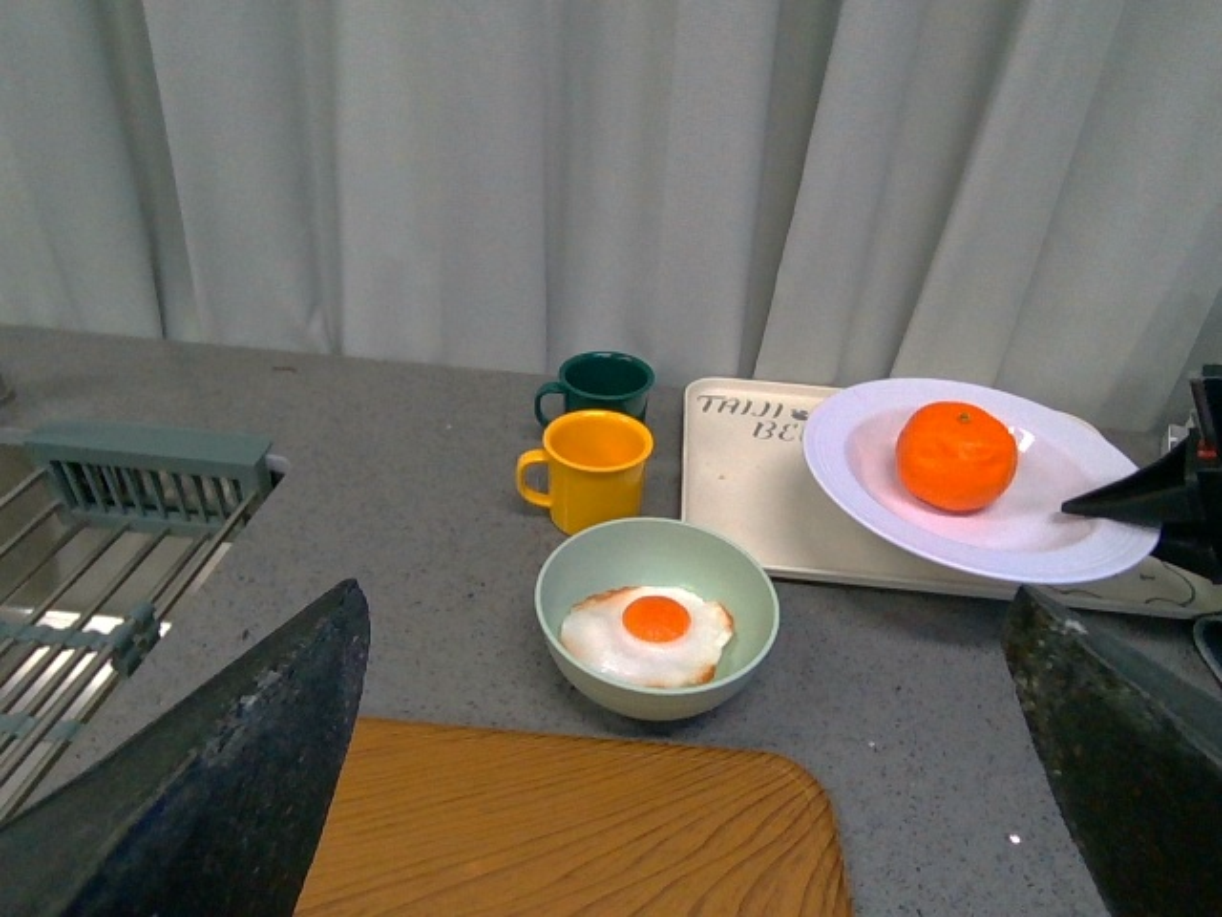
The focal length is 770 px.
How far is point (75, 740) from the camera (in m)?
0.396
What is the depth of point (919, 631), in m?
0.489
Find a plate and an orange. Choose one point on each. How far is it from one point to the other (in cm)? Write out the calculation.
Plate: at (1020, 539), depth ≈ 48.2 cm
Orange: at (957, 453), depth ≈ 48.8 cm
Gap in the image plane ≈ 6.7 cm
Depth gap = 48.8 − 48.2 = 0.6 cm
Straight-line distance = √(gap in the image plane² + depth gap²) = √(6.7² + 0.6²) = 6.7 cm
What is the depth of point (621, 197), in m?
0.661
